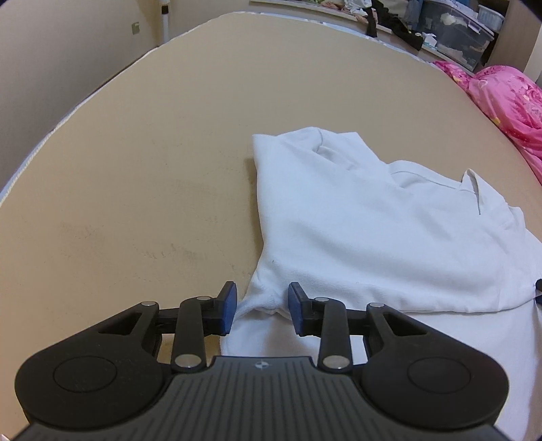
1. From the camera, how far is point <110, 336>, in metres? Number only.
0.062
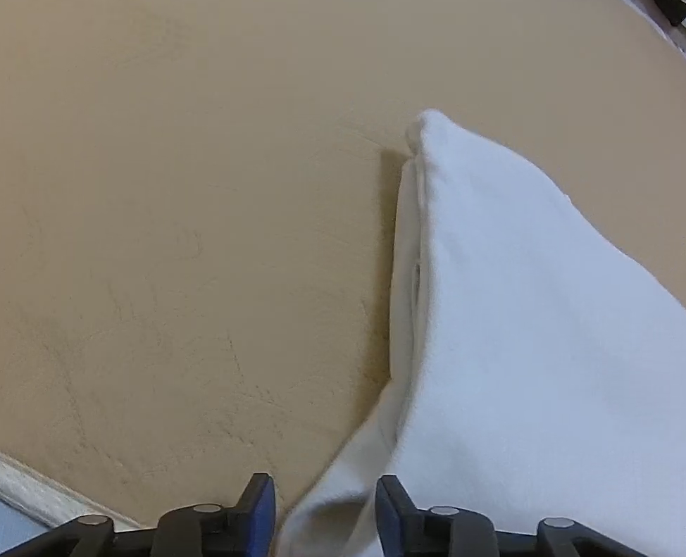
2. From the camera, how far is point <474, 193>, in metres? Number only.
0.275
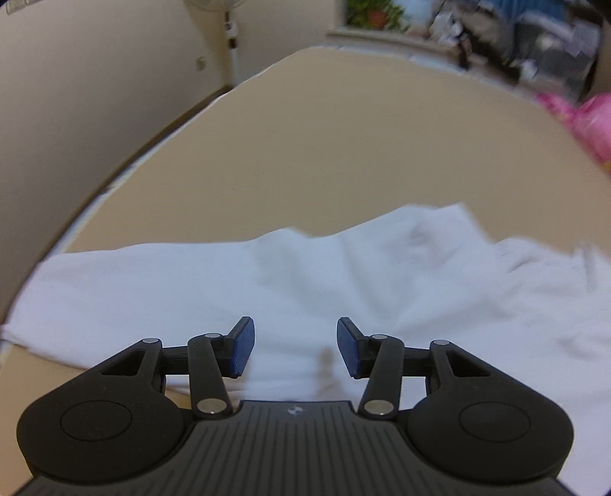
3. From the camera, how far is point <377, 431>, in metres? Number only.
0.051
